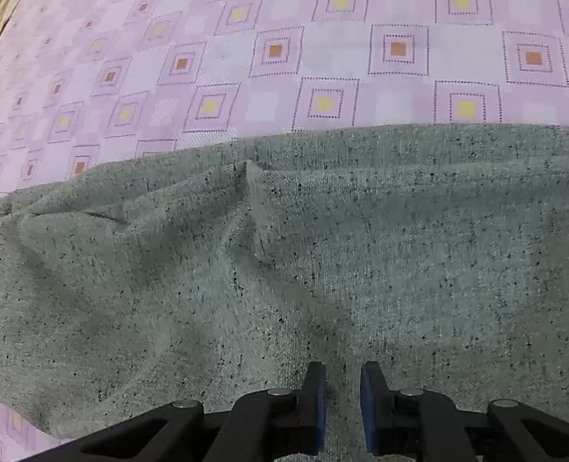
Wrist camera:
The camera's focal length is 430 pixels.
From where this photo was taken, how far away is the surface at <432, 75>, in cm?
21.4cm
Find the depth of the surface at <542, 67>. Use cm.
19.2cm
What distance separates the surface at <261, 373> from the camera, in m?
0.178m
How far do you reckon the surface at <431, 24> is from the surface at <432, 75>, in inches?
1.6in
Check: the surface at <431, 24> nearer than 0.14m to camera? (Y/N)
N
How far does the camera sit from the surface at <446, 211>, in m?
0.179m
